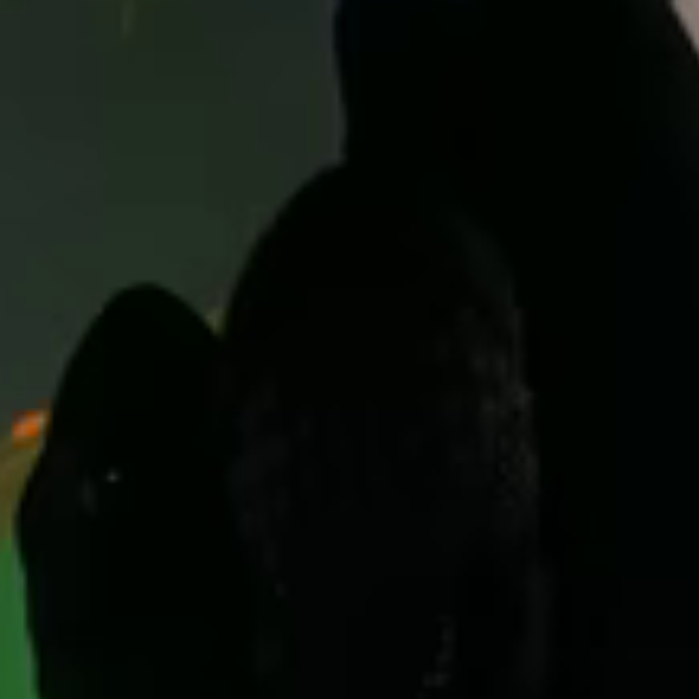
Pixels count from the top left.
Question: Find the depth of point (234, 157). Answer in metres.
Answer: around 0.241 m

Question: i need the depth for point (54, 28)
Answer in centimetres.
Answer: around 16.3 cm

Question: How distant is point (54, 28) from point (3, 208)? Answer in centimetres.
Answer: around 4.7 cm

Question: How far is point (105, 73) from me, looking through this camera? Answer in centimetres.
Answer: around 18.1 cm

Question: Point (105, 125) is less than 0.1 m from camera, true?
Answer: no

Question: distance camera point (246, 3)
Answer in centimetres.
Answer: around 18.8 cm

